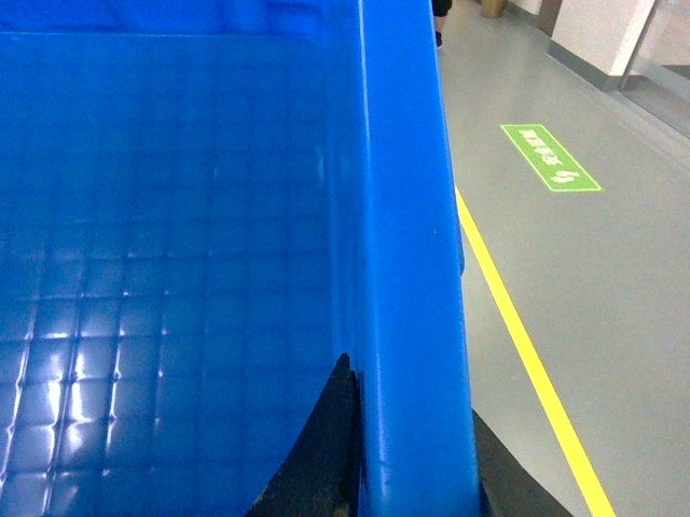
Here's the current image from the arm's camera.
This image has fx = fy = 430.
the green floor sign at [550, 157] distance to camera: 226 cm
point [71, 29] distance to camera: 26 cm
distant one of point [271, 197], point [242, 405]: point [271, 197]
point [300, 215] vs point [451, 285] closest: point [451, 285]
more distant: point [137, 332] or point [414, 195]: point [137, 332]
